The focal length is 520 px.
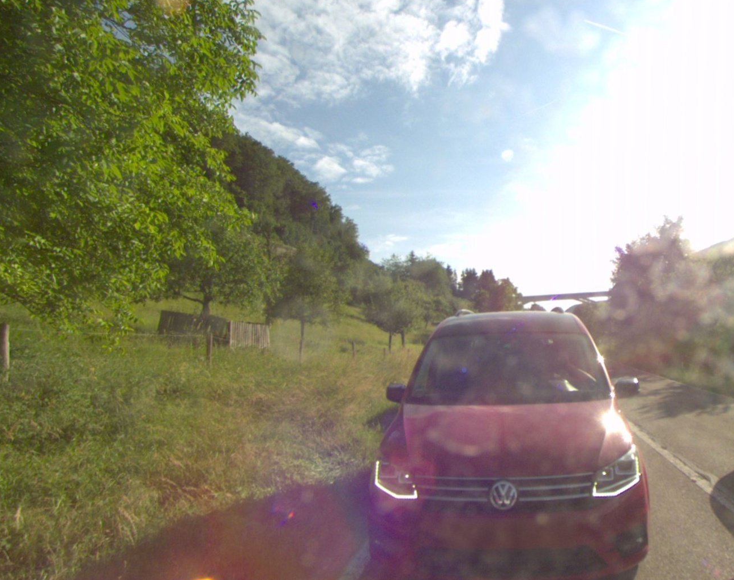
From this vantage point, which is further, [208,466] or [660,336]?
[660,336]

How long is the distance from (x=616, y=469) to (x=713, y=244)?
32.3 metres

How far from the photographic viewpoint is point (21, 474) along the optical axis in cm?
583

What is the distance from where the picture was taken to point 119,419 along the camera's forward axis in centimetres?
743

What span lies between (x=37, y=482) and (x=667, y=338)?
2441 cm

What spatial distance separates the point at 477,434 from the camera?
3.25 m

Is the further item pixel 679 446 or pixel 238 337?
pixel 238 337

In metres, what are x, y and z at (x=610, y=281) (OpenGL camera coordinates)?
(15.56, 0.64, -30.35)

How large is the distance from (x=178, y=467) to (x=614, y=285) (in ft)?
98.9

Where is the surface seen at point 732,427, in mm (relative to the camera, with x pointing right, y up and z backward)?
(6109, -2267, -7303)

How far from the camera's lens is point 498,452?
2910 mm

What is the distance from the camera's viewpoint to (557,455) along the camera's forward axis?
284cm

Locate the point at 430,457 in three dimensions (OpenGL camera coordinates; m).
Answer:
(0.40, -1.02, -3.05)

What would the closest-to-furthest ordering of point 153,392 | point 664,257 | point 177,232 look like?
point 153,392, point 177,232, point 664,257

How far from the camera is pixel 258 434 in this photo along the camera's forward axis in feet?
27.1

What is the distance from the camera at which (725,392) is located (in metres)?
10.8

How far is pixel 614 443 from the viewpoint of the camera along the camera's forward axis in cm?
296

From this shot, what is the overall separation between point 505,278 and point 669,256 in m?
36.8

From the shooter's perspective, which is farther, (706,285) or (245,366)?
(706,285)

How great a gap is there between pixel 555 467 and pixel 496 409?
5.62ft

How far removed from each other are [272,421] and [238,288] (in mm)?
10428

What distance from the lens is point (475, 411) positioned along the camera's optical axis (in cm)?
443

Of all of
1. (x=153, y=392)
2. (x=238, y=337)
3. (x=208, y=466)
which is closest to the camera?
(x=208, y=466)
